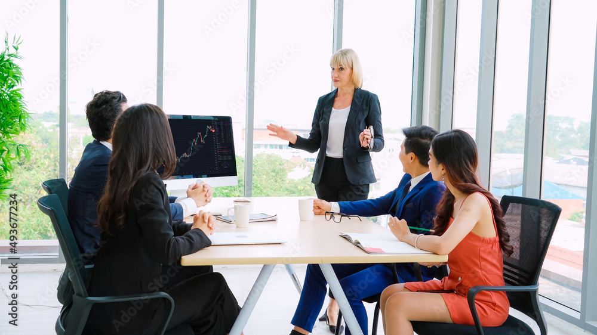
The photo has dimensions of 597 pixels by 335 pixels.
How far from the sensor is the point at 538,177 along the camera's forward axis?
3037mm

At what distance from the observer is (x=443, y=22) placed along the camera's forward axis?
419cm

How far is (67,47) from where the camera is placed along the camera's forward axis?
375cm

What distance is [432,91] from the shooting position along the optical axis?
4.27 meters

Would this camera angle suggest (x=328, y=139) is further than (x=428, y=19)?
No

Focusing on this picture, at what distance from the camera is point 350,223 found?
2.12m

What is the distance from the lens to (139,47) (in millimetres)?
3893

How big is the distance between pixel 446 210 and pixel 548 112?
1667mm

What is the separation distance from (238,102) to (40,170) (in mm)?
1814

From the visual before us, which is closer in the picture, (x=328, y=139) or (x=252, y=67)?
(x=328, y=139)

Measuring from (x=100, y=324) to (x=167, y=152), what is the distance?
0.61 m

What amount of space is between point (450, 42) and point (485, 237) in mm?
2978

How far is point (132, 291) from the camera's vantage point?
1.44 metres

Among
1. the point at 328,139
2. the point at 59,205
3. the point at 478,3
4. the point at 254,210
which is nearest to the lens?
the point at 59,205

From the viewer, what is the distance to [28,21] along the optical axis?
12.1ft

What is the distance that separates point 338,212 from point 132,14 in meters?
2.77

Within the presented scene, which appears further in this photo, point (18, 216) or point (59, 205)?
point (18, 216)

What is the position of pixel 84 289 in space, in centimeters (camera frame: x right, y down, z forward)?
(-66, 38, 135)

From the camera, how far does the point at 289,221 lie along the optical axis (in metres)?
2.10

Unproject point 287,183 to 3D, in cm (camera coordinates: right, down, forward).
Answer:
(-11, 16, 423)

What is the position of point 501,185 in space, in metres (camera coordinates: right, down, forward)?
(1.59, 0.14, 3.42)

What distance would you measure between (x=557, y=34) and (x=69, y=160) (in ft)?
12.9

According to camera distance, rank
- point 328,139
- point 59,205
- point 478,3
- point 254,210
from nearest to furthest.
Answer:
1. point 59,205
2. point 254,210
3. point 328,139
4. point 478,3
